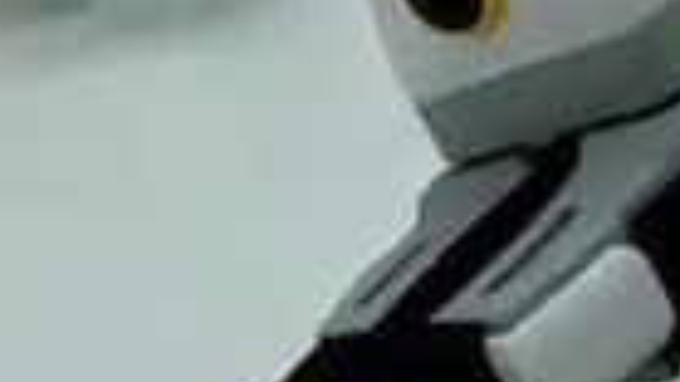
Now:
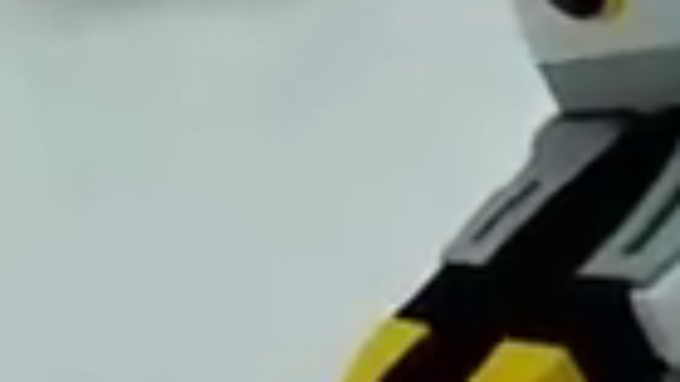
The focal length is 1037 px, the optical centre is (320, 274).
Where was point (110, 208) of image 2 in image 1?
[49, 267]
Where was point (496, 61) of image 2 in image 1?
hidden
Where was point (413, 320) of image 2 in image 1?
moved
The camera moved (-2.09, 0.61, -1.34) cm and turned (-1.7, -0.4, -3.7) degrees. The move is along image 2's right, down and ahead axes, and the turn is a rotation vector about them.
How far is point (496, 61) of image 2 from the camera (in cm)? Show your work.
Match in image 1: hidden, so can't triangulate
Depth ≈ 72.0 cm
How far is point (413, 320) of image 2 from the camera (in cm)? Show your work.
Match in image 1: it moved, so can't triangulate
Depth ≈ 26.1 cm
